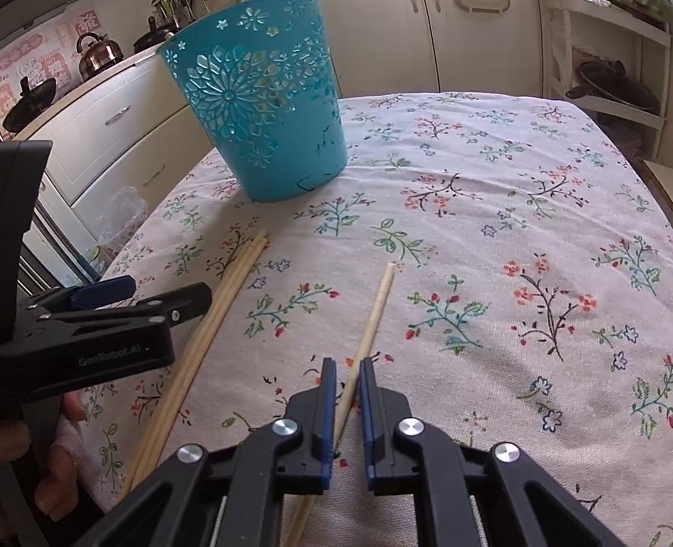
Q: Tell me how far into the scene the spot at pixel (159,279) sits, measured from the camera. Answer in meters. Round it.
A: It's about 0.22 m away.
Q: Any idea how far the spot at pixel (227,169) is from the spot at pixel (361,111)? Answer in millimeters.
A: 175 mm or so.
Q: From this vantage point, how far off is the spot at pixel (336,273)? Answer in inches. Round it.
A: 7 in or so.
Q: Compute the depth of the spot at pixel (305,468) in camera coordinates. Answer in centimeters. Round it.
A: About 6 cm.
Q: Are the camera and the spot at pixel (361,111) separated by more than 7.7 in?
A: yes
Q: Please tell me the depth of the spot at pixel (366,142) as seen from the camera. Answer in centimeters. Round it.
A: The depth is 28 cm.
